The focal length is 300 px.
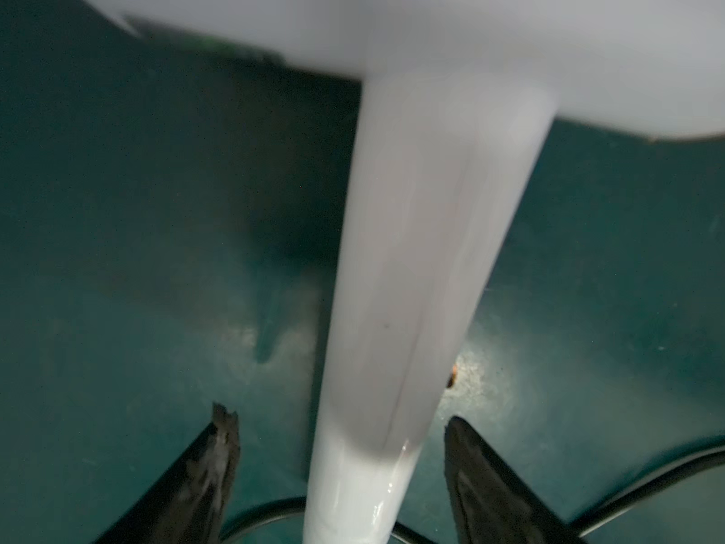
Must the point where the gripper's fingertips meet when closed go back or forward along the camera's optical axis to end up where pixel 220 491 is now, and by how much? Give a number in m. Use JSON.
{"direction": "back", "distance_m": 0.018}

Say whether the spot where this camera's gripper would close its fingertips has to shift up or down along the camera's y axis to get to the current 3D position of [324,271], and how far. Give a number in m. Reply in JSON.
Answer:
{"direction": "up", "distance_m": 0.048}

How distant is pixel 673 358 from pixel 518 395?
6.0cm

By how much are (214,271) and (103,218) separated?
0.126ft

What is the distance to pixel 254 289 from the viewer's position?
4.21 inches

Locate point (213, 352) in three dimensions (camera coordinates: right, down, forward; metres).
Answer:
(-0.059, 0.029, 0.116)

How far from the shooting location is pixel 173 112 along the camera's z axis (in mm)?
84

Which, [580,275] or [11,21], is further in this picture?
[580,275]

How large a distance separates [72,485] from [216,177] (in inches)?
6.41

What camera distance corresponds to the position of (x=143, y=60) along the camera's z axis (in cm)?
7.9

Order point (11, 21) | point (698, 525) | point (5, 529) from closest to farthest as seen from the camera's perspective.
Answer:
point (11, 21) → point (5, 529) → point (698, 525)

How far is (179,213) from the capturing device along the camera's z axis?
95 millimetres

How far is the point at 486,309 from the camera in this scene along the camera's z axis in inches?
4.59

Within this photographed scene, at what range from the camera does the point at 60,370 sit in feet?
0.375

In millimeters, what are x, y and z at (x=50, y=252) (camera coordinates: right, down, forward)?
(-108, -6, 96)

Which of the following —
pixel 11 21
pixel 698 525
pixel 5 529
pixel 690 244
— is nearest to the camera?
pixel 11 21

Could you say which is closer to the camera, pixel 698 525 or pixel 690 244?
pixel 690 244

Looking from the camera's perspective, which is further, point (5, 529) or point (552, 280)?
point (5, 529)

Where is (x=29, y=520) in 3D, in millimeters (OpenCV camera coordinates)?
(-171, 120, 147)

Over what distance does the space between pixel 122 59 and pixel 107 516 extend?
7.71 inches

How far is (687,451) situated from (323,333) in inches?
6.80

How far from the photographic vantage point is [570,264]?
0.112 m

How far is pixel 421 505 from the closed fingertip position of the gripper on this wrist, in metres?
0.092

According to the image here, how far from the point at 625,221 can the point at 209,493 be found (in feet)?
0.471

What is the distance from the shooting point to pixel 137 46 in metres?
0.078

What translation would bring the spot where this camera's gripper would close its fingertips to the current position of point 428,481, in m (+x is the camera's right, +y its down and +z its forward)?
(0.038, 0.045, 0.054)

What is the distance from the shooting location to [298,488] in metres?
0.147
